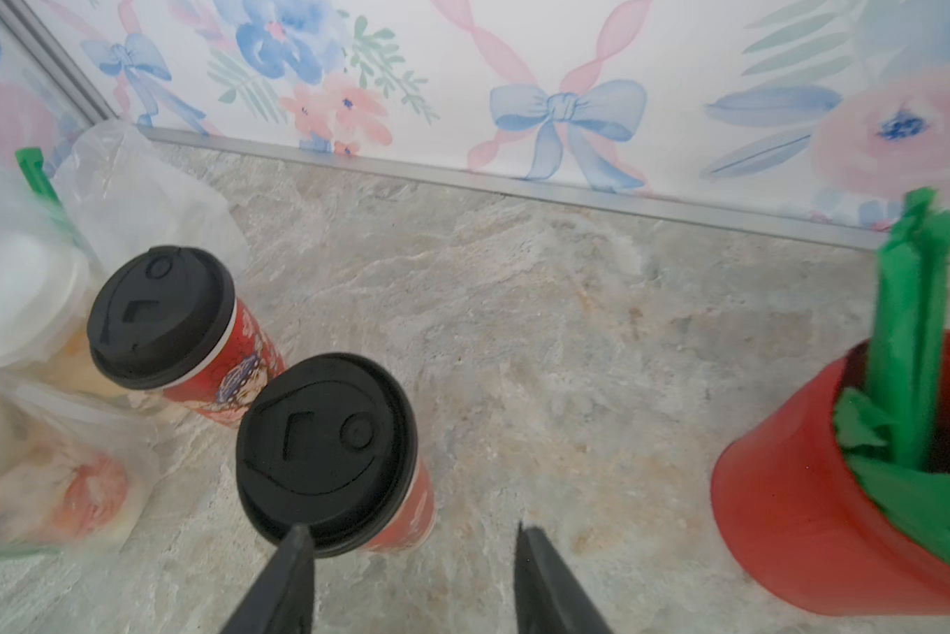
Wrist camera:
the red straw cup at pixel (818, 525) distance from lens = 9 inches.
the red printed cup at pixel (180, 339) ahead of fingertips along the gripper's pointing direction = 6 inches.
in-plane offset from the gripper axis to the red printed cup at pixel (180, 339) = Left: 5 inches; down: 2 inches.
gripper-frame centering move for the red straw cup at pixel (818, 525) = Right: 7 inches; down: 4 inches.
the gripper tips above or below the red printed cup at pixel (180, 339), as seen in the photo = Below.
